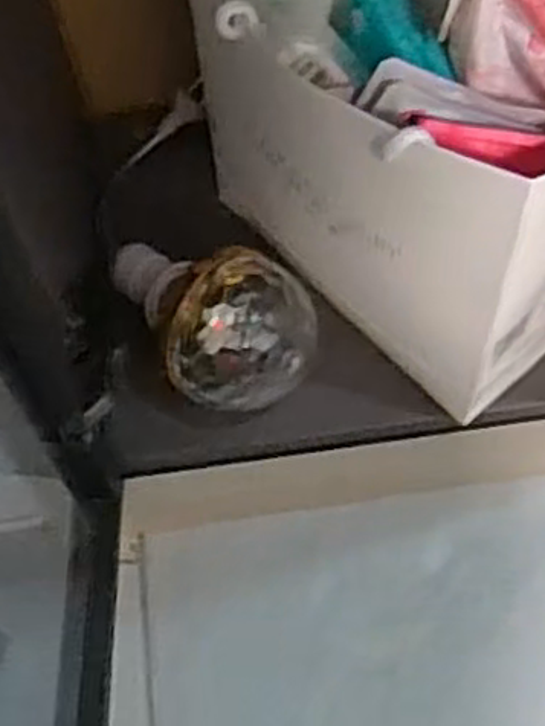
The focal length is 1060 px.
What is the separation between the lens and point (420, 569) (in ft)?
2.20

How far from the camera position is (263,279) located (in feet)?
1.93

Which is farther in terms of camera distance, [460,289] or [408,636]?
[408,636]

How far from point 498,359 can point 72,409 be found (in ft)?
0.74

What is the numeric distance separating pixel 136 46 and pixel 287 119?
21.9 cm

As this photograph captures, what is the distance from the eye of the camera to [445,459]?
0.69 metres

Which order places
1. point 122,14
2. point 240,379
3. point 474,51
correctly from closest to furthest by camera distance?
point 474,51 → point 240,379 → point 122,14

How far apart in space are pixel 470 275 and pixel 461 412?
0.458 feet

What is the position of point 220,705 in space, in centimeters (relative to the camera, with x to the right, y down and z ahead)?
(-3.0, 20.1, 65.5)

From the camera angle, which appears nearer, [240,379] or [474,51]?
[474,51]

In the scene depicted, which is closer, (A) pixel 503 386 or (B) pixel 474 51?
(B) pixel 474 51

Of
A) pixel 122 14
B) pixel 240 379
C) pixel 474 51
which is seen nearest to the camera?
pixel 474 51

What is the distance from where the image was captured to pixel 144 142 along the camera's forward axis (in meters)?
0.71

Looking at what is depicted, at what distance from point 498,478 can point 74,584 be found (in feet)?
0.89

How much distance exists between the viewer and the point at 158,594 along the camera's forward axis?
0.68 meters

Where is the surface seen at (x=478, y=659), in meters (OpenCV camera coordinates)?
(0.123, 0.175, 0.648)

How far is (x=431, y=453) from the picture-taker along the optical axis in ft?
2.26

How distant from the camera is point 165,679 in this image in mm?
661

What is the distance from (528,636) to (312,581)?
135 millimetres

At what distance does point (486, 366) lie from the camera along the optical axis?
559 millimetres

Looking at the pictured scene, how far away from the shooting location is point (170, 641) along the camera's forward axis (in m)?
0.67

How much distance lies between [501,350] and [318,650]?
22.8 cm

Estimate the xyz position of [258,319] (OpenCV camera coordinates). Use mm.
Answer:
(-7, -25, 586)
